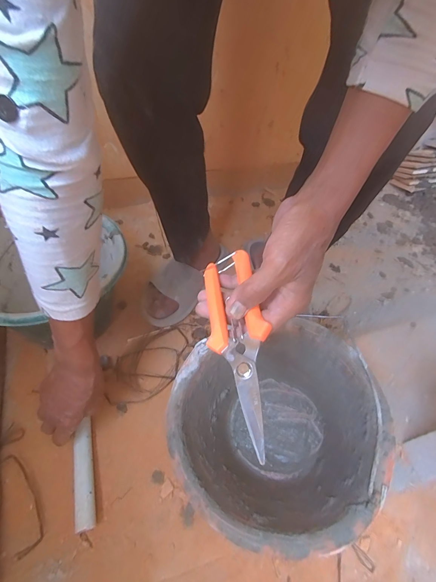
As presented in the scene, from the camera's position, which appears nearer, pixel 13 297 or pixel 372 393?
pixel 372 393

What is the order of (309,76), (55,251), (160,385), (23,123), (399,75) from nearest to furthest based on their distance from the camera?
(23,123), (399,75), (55,251), (160,385), (309,76)

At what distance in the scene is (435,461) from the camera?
0.447 meters

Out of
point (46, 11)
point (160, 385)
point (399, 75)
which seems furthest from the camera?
point (160, 385)

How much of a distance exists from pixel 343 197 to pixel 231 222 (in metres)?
0.619

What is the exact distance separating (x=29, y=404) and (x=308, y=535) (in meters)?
0.462

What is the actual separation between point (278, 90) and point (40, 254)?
70.7 cm

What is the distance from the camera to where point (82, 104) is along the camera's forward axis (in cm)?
20.5

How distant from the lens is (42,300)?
0.301 metres

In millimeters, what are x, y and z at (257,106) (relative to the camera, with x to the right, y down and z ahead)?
(100, -462, 728)

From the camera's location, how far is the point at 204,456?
37.7cm

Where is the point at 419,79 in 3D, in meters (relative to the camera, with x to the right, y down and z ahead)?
(0.146, -0.153, 0.211)

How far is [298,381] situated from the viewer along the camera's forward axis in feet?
1.583

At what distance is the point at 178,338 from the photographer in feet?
1.959

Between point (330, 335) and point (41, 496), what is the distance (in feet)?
1.544

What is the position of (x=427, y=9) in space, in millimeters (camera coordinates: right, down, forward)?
(140, -188, 195)

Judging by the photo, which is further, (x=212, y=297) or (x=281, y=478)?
(x=281, y=478)

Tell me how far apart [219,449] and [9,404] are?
0.359m

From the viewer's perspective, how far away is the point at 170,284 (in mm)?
613

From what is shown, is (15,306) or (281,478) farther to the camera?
(15,306)

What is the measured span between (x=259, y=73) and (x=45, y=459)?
34.44 inches

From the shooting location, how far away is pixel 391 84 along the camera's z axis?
0.701ft

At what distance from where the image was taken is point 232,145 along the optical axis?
784 mm
